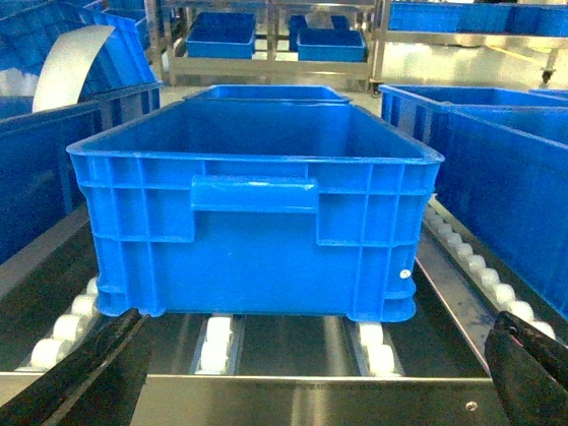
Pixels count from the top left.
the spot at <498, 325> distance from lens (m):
0.099
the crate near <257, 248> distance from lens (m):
0.359
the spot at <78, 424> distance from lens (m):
0.073
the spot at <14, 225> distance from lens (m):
0.479
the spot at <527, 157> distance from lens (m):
0.464
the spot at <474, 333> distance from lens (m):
0.345
